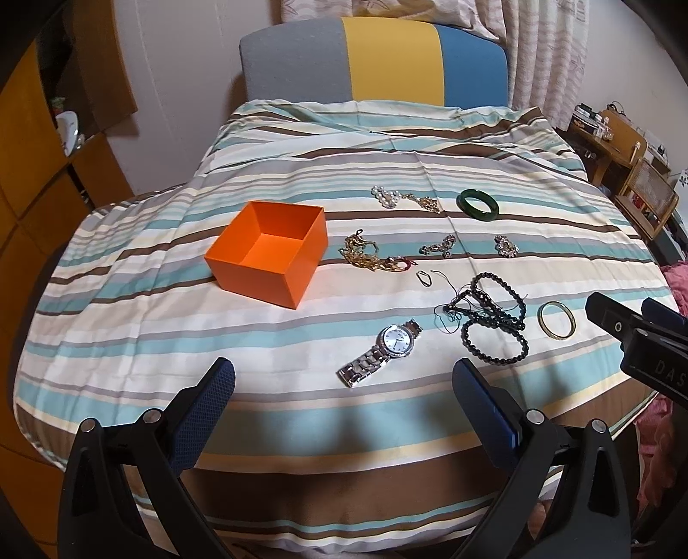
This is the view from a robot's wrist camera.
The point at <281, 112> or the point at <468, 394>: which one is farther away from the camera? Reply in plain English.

The point at <281, 112>, it's more distant.

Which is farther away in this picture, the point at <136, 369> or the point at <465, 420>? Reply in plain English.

The point at <136, 369>, it's more distant.

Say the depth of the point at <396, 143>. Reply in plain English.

The camera is 540 mm from the point at <396, 143>.

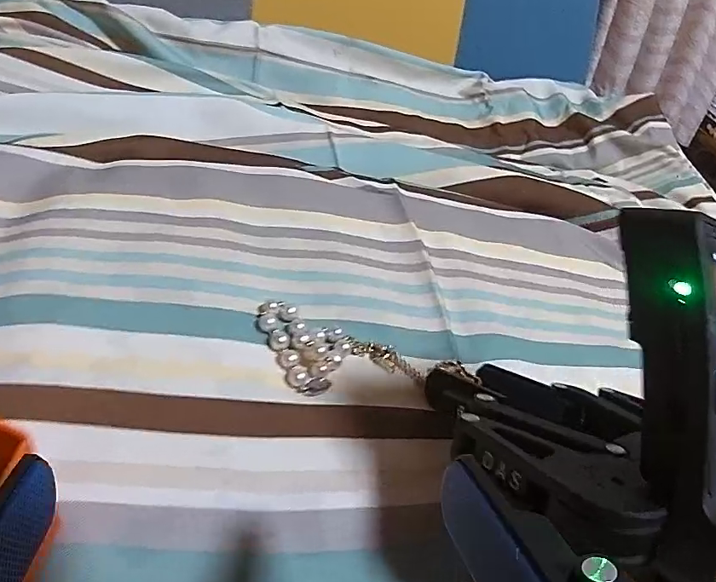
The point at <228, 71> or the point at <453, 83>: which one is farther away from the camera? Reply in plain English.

The point at <453, 83>, it's more distant.

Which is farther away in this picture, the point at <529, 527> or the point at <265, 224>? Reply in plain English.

The point at <265, 224>, it's more distant.

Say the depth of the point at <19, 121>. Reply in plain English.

The camera is 335 mm from the point at <19, 121>.

